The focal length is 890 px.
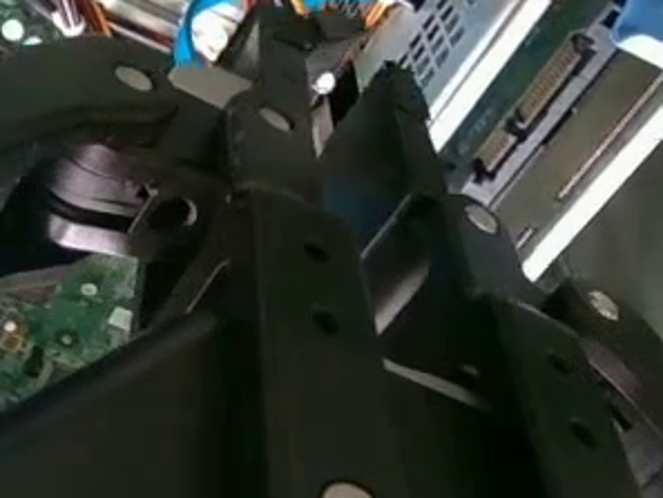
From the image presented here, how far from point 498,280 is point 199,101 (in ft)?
0.149

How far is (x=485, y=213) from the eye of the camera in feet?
0.431

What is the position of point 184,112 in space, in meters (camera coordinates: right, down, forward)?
(-0.019, -0.018, 0.114)

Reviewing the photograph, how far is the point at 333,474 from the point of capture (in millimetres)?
69

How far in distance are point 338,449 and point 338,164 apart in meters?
0.083

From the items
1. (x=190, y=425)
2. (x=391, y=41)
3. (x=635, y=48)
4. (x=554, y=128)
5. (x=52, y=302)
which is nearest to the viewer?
(x=190, y=425)

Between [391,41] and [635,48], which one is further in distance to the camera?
[391,41]

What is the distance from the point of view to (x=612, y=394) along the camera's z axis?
0.113 m

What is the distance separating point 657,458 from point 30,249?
7.7cm

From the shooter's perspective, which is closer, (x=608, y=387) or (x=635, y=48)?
(x=608, y=387)

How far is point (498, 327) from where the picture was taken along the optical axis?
9.9cm

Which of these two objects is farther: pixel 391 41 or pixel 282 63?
pixel 391 41

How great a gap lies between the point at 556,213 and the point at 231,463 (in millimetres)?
155

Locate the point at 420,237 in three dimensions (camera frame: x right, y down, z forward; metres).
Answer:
(0.012, -0.002, 0.125)

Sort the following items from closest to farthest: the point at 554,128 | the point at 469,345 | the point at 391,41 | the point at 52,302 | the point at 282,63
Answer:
1. the point at 469,345
2. the point at 282,63
3. the point at 554,128
4. the point at 391,41
5. the point at 52,302

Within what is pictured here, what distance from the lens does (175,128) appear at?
0.112m

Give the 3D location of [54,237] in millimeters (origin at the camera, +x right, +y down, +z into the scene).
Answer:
(-33, -1, 104)

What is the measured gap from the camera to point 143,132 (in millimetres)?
107

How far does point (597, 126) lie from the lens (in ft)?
0.650

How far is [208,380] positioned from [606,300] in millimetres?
67

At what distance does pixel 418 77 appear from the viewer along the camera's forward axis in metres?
0.223

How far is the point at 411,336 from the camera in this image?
4.56 inches
